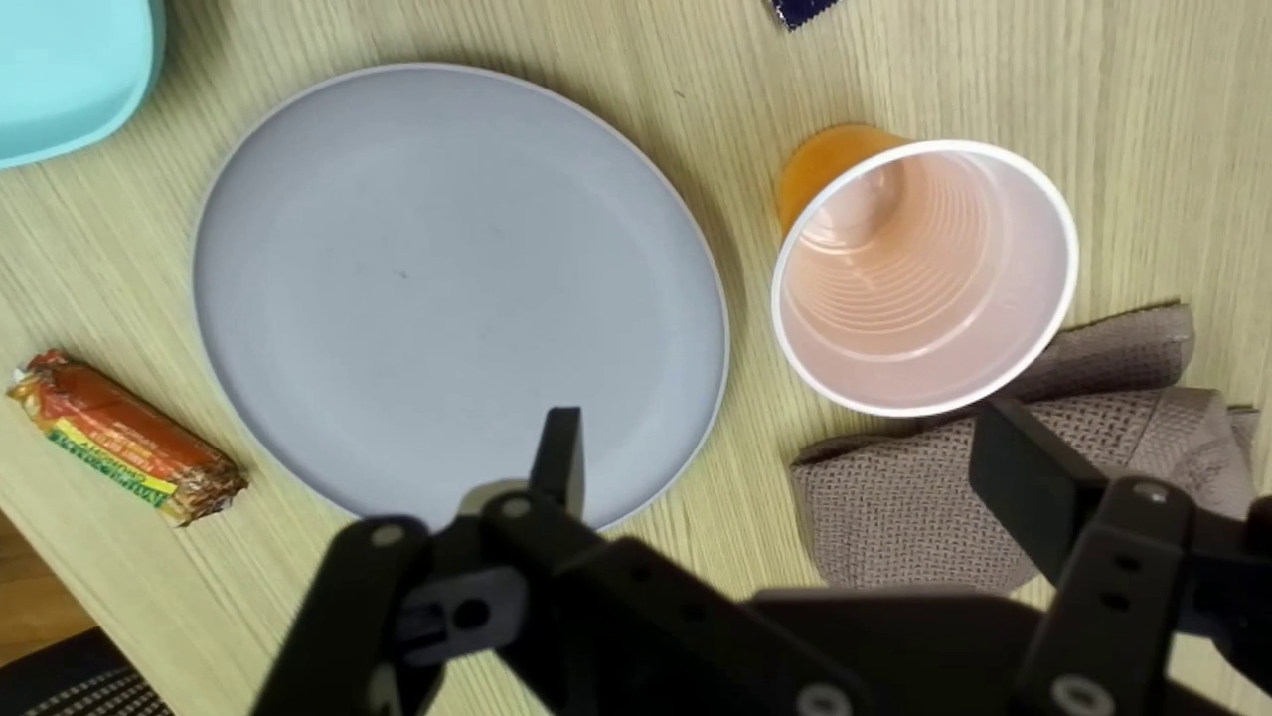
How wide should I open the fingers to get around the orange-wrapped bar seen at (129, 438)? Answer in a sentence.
The estimated width of the orange-wrapped bar seen at (129, 438) is 44 millimeters.
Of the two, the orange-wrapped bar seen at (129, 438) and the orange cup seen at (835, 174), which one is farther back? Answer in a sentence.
Between the orange cup seen at (835, 174) and the orange-wrapped bar seen at (129, 438), the one that lies farther from the camera is the orange-wrapped bar.
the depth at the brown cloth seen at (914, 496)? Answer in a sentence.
From the viewpoint of this photo, the brown cloth seen at (914, 496) is 382 millimeters away.
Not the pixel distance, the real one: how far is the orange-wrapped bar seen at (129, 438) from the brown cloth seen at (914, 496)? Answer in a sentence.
Measured in 3D, the distance from the orange-wrapped bar seen at (129, 438) to the brown cloth seen at (914, 496) is 419 millimeters.
